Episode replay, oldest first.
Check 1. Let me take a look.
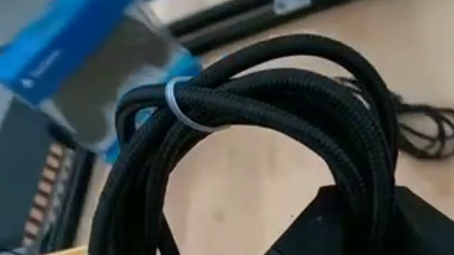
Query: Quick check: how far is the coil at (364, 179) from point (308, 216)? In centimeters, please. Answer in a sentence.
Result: It's about 1.4 cm.
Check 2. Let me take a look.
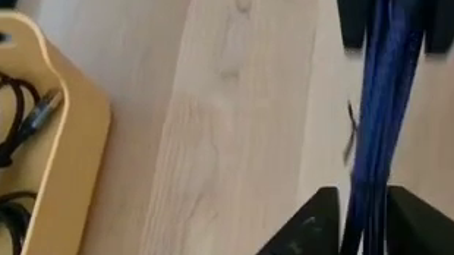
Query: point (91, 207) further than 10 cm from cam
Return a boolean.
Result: True
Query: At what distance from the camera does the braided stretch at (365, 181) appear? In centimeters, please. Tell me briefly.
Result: Close to 9.4 cm.
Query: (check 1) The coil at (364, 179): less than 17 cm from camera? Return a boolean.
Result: True
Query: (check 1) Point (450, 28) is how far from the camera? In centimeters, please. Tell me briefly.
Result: Roughly 49.7 cm.
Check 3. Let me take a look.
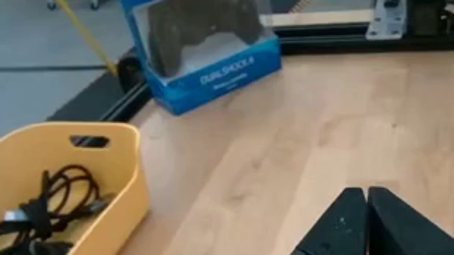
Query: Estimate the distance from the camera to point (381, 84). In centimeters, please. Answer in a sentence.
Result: It's about 57.0 cm away.
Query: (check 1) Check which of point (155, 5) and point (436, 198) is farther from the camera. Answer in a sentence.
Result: Point (155, 5) lies farther out.
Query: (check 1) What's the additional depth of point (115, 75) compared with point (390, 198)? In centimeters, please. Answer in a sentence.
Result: Point (115, 75) is 50.8 cm farther back.
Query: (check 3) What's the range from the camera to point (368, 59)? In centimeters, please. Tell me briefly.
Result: 63.8 cm.
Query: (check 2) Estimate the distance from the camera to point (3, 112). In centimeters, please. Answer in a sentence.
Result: The depth is 35.6 cm.
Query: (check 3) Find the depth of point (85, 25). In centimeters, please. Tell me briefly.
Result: 391.4 cm.
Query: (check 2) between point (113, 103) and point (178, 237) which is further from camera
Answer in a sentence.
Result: The farther one is point (113, 103).
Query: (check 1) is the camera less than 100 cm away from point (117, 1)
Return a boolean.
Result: True
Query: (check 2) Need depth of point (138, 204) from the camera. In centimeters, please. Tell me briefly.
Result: Close to 30.4 cm.
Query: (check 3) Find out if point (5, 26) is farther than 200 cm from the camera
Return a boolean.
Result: True
